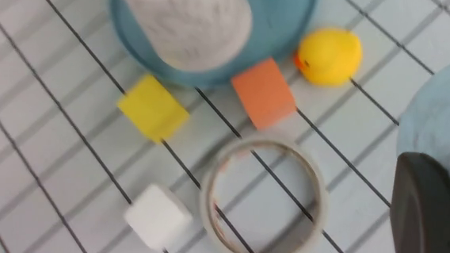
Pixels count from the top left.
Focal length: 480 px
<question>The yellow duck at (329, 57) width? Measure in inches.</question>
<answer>approximately 2.0in</answer>
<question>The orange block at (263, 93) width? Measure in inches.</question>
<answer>approximately 1.5in</answer>
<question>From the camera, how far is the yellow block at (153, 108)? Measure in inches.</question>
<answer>approximately 14.9in</answer>
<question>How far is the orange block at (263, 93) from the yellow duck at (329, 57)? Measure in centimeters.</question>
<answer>approximately 5.8cm</answer>
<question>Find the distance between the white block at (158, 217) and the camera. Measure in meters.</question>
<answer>approximately 0.353m</answer>
